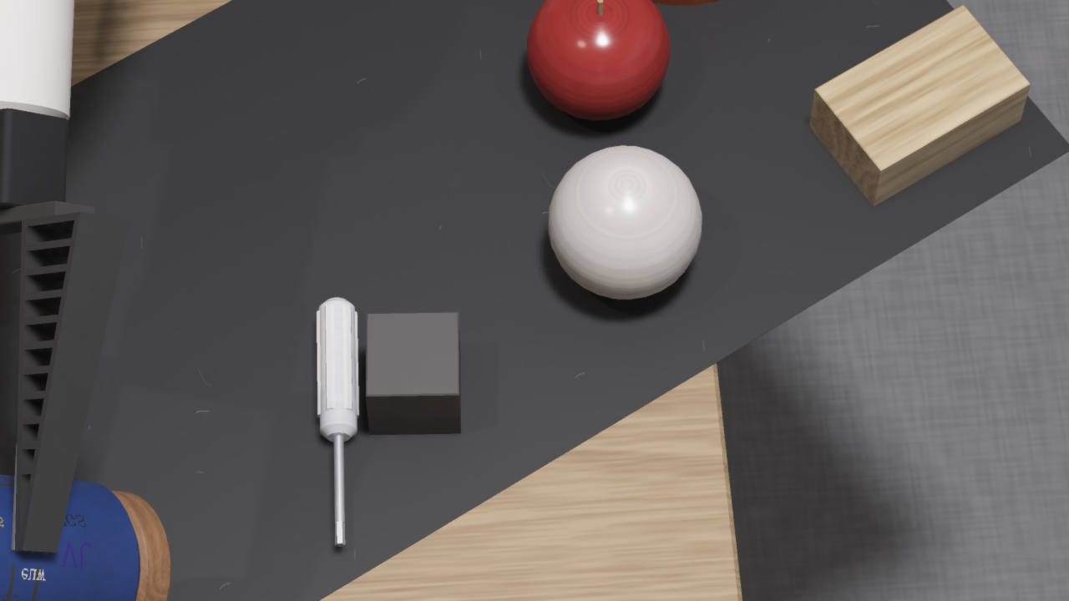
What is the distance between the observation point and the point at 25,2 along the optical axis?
1.168 metres

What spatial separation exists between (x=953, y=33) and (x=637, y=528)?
0.270 m

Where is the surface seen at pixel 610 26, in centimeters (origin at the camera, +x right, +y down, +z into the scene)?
(3.4, -12.0, 137.5)

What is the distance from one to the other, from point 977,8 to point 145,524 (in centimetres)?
113.4

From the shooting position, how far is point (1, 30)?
116.3cm

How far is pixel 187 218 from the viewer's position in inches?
55.00

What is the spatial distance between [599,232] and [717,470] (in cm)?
11.4

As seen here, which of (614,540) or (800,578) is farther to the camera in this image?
(800,578)

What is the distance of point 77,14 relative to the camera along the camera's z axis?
1.447 m

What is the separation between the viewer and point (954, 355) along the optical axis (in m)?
2.066

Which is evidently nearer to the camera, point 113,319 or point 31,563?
point 31,563

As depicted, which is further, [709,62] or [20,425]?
[709,62]

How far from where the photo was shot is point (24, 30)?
1.167 m

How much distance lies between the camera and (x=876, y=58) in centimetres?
139.8

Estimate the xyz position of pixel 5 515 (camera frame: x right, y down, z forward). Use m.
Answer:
(-0.193, 0.078, 1.143)

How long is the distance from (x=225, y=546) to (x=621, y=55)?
27.5 centimetres

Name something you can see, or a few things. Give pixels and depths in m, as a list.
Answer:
- ball (625, 222): 1.325 m
- screwdriver (337, 389): 1.340 m

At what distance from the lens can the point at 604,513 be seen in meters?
1.332
